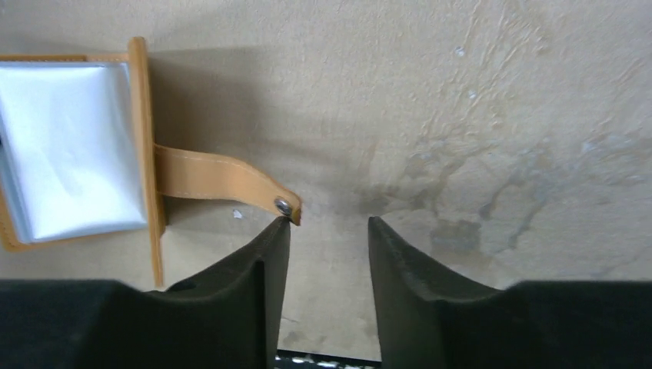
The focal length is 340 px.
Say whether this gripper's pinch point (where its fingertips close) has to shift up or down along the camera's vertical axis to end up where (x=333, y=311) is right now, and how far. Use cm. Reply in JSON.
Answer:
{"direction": "down", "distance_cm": 5.9}

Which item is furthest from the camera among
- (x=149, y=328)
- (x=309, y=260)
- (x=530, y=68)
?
(x=309, y=260)

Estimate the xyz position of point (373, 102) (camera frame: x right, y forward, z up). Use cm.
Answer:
(2.0, 16.0, 4.2)

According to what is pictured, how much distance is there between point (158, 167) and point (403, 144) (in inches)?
4.93

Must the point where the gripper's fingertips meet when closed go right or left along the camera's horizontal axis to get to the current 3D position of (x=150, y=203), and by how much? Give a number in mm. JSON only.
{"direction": "left", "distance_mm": 94}

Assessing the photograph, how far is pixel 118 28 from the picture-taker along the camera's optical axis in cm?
17.7

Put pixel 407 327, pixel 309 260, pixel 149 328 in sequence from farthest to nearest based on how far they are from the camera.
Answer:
pixel 309 260 → pixel 407 327 → pixel 149 328

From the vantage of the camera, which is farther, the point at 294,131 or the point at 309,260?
the point at 309,260

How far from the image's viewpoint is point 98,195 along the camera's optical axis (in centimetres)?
18.5

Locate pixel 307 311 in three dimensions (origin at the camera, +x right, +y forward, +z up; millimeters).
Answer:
(-16, 207, -75)

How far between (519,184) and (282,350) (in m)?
0.176

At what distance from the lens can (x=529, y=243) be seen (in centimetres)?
16.4

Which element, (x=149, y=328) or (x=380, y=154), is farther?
(x=380, y=154)

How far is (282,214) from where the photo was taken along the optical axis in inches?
5.71

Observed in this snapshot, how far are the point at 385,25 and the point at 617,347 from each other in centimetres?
14.7

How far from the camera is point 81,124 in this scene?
170mm

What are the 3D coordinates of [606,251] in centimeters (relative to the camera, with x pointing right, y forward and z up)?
(13.0, 15.7, -2.9)

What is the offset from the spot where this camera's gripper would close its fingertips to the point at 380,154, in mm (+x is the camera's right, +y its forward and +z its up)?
(26, 17, 33)

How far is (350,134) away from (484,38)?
72 mm

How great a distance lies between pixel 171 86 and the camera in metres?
0.181

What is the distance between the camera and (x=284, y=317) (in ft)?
0.697

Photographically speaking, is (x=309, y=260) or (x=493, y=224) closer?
(x=493, y=224)

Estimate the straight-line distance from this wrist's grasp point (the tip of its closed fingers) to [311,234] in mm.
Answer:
42

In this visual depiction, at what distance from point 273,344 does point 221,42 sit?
0.469 ft

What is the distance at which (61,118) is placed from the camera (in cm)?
17.0

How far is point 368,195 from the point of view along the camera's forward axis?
175 mm

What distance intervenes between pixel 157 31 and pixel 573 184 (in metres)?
0.218
